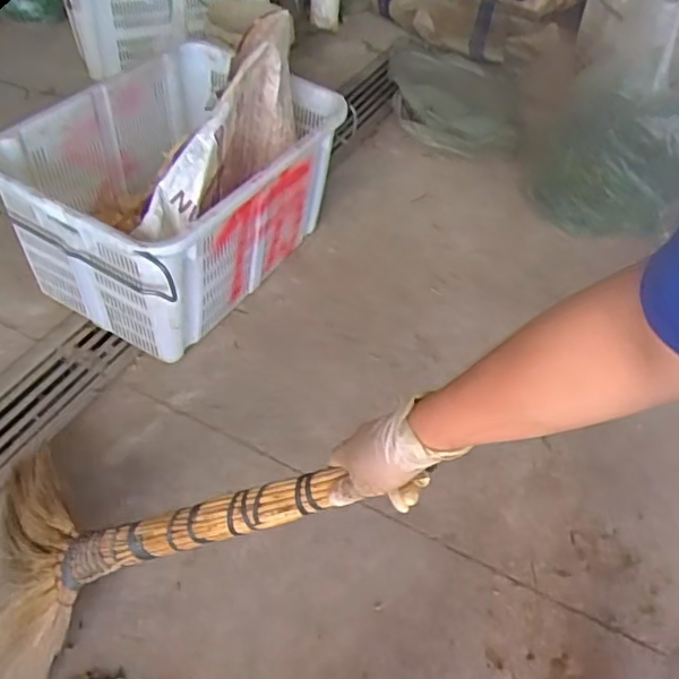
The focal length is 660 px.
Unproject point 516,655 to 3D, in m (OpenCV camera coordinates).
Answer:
(0.281, 0.502, 1.040)

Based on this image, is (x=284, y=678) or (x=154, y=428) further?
(x=154, y=428)

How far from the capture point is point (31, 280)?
4.516ft

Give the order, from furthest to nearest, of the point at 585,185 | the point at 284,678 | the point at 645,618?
the point at 585,185 > the point at 645,618 > the point at 284,678

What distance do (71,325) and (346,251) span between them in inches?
24.73

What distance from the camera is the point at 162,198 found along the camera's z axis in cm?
107.6

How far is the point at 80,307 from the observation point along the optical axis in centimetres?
129.9

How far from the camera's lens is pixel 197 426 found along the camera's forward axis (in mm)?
1226

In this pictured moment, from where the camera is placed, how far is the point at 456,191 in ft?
5.47

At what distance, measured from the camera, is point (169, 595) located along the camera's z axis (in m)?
1.02

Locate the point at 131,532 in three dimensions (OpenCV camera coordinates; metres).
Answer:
(-0.249, 0.231, 0.782)

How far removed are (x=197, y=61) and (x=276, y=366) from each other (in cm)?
66.2

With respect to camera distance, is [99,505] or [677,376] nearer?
[677,376]

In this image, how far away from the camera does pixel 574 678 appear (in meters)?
1.02

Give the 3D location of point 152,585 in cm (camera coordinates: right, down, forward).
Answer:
(-29.5, 38.7, 102.6)

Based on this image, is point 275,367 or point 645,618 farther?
point 275,367

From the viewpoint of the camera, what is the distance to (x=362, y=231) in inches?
63.24

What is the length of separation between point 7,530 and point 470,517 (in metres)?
0.78

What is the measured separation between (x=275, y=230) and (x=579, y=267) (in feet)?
2.68

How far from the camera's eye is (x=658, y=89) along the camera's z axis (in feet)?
5.51

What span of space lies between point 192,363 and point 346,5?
1564 millimetres

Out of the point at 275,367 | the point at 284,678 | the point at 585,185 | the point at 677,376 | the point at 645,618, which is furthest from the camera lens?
the point at 585,185

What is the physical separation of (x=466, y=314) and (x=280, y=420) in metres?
0.52
